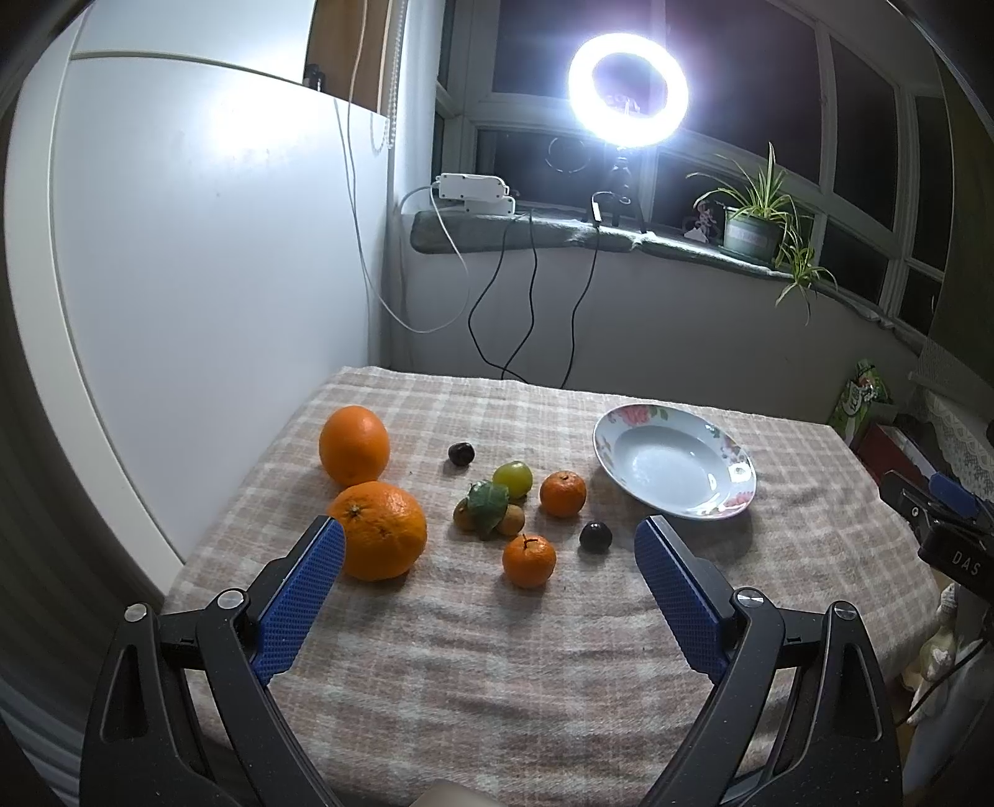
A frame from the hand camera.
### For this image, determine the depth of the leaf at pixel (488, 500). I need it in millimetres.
292

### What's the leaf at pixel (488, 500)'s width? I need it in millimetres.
31

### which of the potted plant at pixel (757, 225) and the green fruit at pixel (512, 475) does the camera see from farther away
potted plant

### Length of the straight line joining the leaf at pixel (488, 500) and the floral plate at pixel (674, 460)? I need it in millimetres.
214

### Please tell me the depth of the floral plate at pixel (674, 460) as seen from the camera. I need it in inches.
14.6

